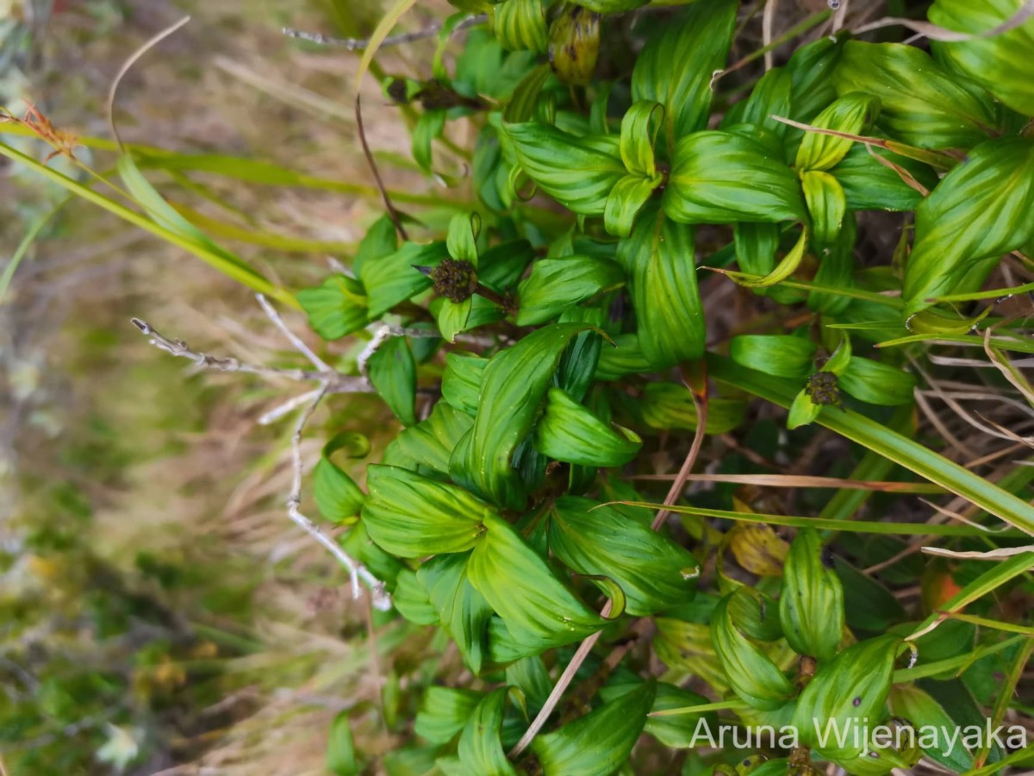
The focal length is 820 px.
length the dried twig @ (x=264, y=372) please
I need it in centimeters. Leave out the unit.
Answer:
7.0
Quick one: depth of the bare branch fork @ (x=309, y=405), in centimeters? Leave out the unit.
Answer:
24.1
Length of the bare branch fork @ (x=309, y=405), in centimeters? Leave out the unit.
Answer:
9.5
